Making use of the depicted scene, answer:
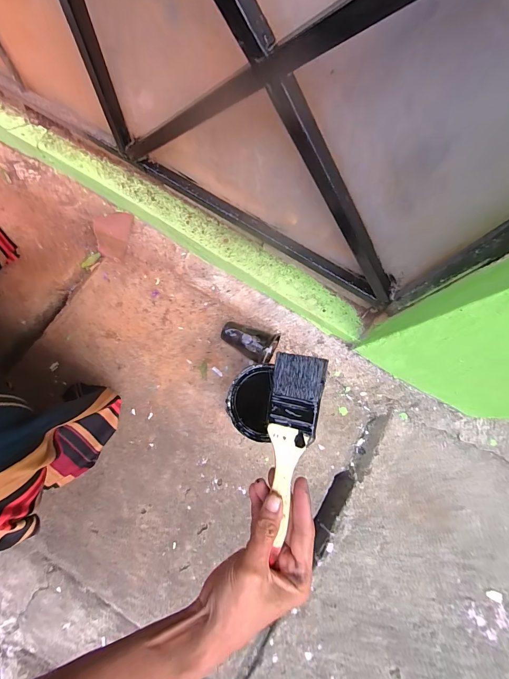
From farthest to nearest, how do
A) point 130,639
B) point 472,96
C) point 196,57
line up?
1. point 196,57
2. point 130,639
3. point 472,96

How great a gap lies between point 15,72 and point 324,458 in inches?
30.10

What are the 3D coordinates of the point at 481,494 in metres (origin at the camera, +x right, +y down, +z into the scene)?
(0.365, 0.250, 0.531)

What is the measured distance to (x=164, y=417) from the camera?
1.710 feet

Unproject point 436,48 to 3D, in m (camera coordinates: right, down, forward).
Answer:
(0.129, -0.207, 0.225)

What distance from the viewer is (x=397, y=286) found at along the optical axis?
429 mm

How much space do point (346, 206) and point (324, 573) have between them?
522 mm

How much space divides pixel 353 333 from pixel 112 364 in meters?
0.414

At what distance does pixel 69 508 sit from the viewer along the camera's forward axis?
1.570 ft

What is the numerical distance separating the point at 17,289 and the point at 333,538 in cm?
69.4

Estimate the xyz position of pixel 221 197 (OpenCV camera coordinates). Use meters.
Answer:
(-0.051, -0.215, 0.465)

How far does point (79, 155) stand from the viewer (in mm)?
533

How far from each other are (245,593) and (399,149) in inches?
15.71

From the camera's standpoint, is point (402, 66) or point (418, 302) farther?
point (418, 302)

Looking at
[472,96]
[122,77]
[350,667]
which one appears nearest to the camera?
[472,96]

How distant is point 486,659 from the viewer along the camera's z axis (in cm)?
47.8

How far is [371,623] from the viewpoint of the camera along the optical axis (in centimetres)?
48.1

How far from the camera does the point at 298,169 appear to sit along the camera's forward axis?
1.183 feet

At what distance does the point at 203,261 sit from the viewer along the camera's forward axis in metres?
0.578

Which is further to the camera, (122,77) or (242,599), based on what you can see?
(122,77)

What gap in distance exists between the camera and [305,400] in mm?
285

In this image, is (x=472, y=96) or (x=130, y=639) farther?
(x=130, y=639)

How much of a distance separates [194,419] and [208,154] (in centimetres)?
40.3
